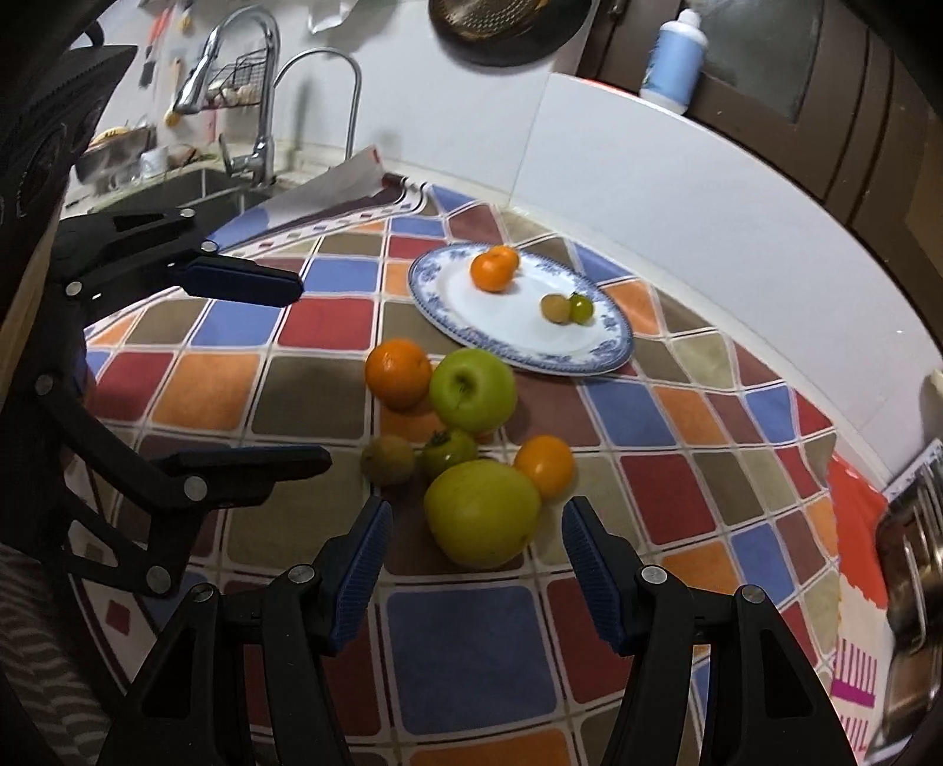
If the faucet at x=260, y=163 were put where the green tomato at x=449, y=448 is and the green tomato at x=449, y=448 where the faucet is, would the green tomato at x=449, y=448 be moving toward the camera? No
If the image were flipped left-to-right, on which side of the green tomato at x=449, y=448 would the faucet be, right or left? Right
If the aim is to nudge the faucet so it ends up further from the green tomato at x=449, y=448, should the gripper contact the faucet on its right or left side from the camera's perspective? Right
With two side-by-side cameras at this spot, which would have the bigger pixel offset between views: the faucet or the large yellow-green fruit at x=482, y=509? The large yellow-green fruit
